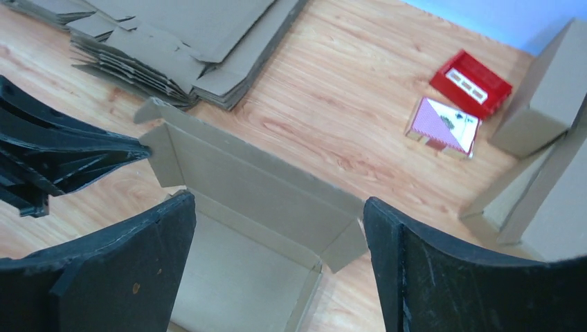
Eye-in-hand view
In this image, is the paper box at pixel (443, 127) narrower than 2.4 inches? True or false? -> False.
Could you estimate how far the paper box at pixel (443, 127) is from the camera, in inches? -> The depth is 16.9 inches.
